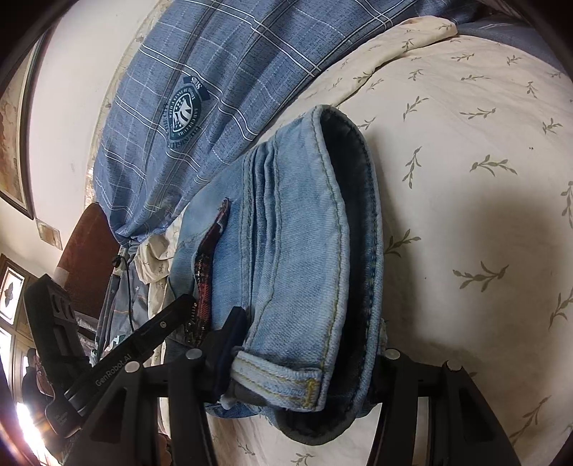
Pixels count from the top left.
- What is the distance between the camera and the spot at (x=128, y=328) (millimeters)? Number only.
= 434
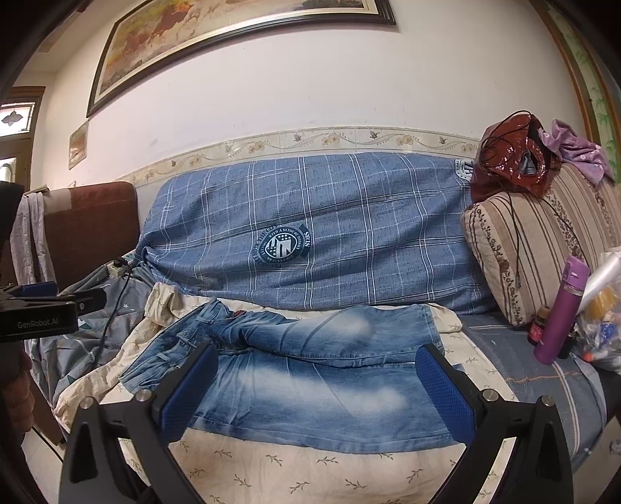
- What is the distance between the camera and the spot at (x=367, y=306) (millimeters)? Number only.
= 535
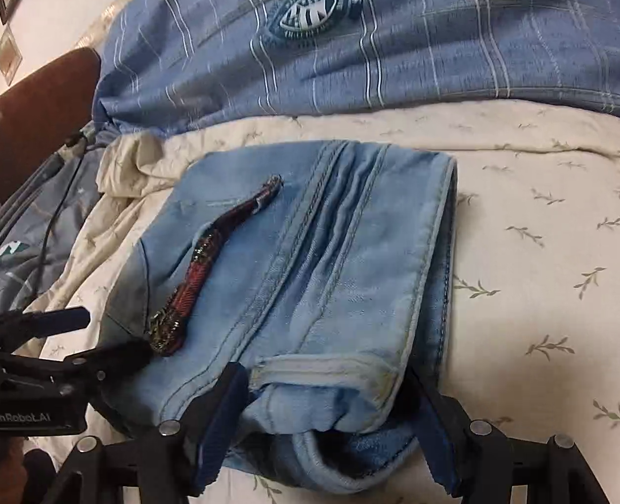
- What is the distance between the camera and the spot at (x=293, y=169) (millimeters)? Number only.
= 177
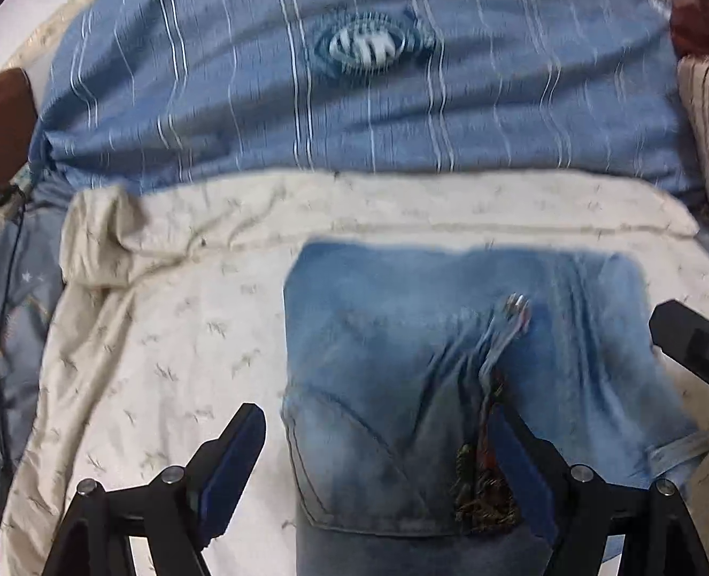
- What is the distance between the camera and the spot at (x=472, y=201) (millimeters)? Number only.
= 313
